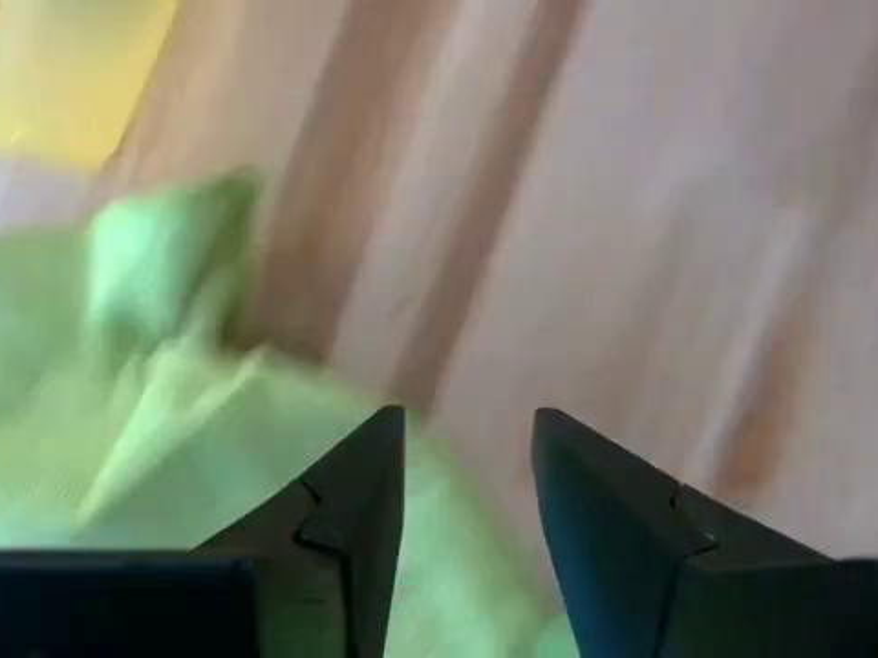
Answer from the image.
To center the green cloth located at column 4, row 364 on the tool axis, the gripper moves 17cm to the left and 3cm down.
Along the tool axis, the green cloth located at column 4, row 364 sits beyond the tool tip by 11cm.
